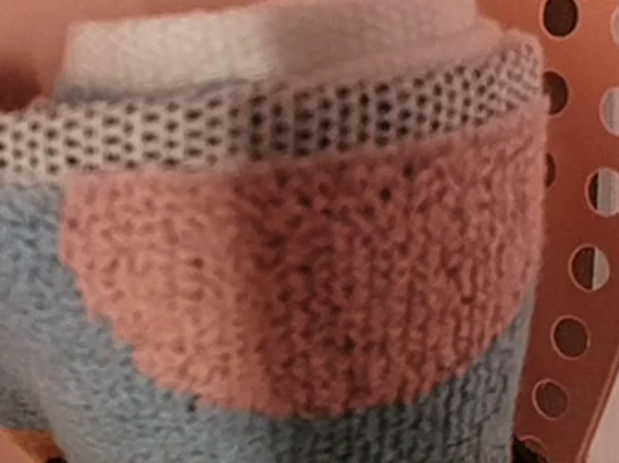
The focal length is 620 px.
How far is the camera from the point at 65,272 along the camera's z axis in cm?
5.5

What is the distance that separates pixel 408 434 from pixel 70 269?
0.125 ft

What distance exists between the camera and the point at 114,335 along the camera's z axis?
0.188 feet

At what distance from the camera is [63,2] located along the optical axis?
73 millimetres

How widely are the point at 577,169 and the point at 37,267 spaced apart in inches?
3.94

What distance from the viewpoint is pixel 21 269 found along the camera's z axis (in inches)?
2.18

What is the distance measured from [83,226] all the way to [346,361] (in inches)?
1.07

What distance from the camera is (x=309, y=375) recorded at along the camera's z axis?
0.06m

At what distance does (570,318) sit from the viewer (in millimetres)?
123

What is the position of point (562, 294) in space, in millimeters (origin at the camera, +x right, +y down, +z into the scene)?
(53, 14, 124)

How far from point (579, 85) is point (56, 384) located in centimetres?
10.3

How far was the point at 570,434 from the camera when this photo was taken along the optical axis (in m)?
0.13

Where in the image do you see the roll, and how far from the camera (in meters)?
(278, 333), 0.057 meters

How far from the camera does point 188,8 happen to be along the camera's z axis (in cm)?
8.3

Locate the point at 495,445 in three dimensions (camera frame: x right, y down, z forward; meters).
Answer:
(0.022, 0.026, 0.070)
